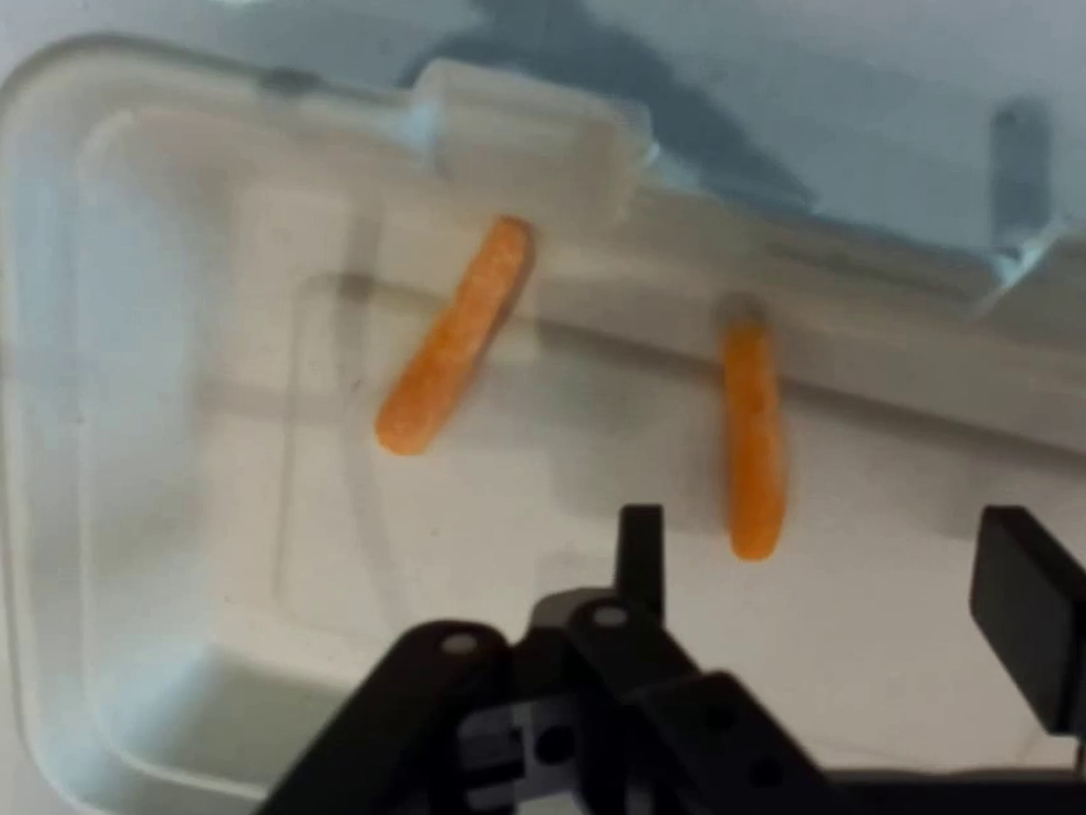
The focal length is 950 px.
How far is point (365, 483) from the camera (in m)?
0.181
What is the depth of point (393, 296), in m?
0.164
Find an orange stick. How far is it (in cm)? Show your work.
Position in the image: (422, 402)
Edge pixels: (391, 450), (528, 229)
Span in pixels = √((528 − 391)² + (450 − 229)²) = 260 px
Real span ≈ 4.5 cm
Depth = focal length × real span / span in pixels = 950 × 4.5 / 260 = 16.4 cm
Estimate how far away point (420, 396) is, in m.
0.162
